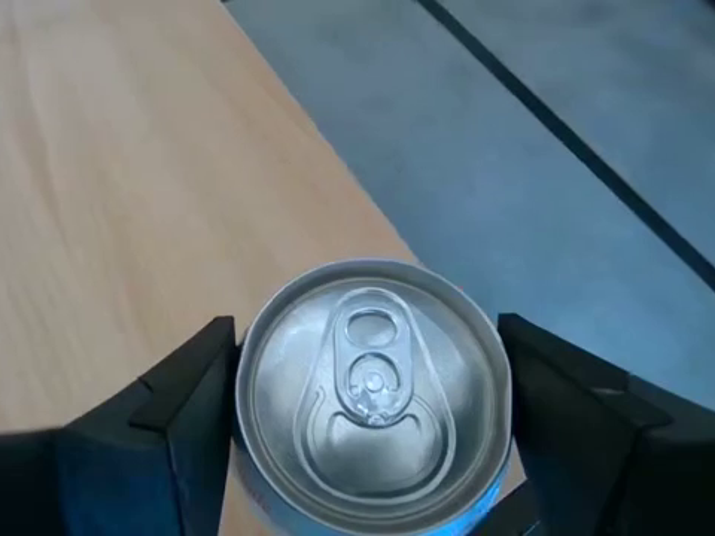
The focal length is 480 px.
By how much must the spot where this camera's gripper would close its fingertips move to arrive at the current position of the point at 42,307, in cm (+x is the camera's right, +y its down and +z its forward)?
(-14.7, -0.1, 10.2)

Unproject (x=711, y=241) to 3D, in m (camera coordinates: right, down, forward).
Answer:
(1.060, -0.079, 1.540)

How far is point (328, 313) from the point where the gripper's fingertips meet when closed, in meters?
0.018

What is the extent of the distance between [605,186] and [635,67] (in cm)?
63.1

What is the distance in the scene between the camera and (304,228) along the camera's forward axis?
24.9cm

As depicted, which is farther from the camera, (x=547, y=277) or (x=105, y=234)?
(x=547, y=277)

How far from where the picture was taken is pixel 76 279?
0.220m

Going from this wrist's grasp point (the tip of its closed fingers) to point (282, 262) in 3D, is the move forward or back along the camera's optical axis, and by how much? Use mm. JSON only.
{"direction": "forward", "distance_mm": 129}

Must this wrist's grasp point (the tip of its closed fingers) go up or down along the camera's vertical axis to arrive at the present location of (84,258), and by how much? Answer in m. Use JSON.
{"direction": "up", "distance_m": 0.024}

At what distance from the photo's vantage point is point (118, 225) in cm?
23.5

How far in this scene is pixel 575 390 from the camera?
79 mm

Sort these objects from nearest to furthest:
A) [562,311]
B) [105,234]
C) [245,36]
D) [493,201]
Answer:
[105,234] < [245,36] < [562,311] < [493,201]

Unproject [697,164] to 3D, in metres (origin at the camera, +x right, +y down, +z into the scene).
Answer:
(1.107, -0.339, 1.668)

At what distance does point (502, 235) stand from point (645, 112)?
0.826 metres

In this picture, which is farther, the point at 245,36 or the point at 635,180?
the point at 635,180

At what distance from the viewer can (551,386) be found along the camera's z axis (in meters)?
0.084

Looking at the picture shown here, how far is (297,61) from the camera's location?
60.53 inches

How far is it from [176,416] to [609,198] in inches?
65.31

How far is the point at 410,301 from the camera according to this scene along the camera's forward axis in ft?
0.327

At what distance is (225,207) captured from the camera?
0.248 m

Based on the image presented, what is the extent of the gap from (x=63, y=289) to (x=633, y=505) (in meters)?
0.231

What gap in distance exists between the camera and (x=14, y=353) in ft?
0.658

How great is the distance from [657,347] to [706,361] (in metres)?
0.133

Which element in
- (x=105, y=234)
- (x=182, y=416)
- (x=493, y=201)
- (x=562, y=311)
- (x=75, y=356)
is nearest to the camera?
(x=182, y=416)

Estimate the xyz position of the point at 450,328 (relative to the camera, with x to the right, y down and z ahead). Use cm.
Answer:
(1.8, 1.2, 9.8)

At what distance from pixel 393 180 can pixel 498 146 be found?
14.53 inches
